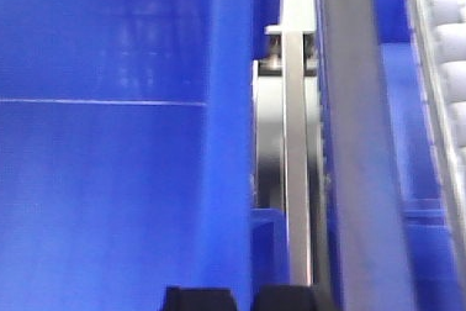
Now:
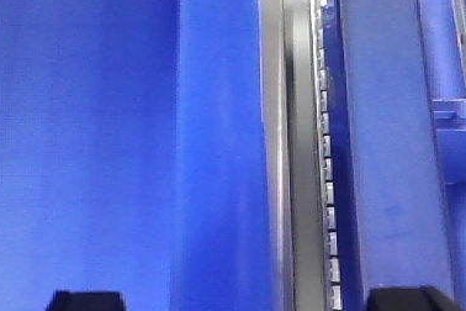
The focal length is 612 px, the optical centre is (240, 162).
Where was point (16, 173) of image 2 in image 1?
[81, 235]
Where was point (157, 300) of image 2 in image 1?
out of view
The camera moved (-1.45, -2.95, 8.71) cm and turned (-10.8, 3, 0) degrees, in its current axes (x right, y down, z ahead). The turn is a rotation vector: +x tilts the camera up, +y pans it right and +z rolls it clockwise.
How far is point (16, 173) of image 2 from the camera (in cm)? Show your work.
In image 1: (81, 235)
Lens distortion: small
Corrected for the turn = (81, 235) rotated by (10.8, -3, 0) degrees = (47, 119)
Disparity in y = 119 − 173 = -54 px
Pixels from centre = 119 − 162 = -43 px
Depth = (focal length × move down − pixels from centre × move ahead) / disparity = (612 × (-2.95) − (-43) × 8.71) / (-54) = (-1805.4 − (-374.53)) / (-54) = -1430.87 / (-54) = 26.5 cm
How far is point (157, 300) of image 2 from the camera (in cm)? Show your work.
In image 1: out of view, so can't triangulate
Estimated depth ≈ 27.2 cm
